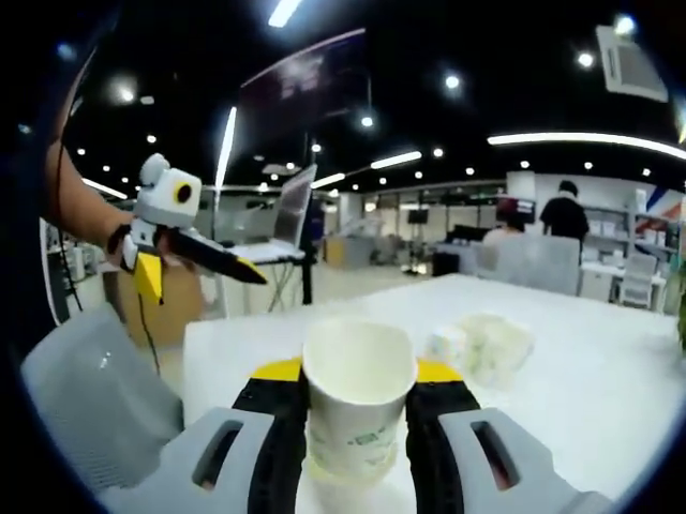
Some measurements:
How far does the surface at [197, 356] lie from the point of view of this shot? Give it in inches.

roughly 12.3 inches

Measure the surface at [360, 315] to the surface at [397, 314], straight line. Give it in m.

roughly 0.098 meters

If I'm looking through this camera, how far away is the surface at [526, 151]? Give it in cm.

roughly 327.7 centimeters

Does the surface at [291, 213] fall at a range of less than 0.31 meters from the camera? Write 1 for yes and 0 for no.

0

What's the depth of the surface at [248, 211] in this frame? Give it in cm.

roughly 600.3 centimeters

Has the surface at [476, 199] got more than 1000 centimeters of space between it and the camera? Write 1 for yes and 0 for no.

0

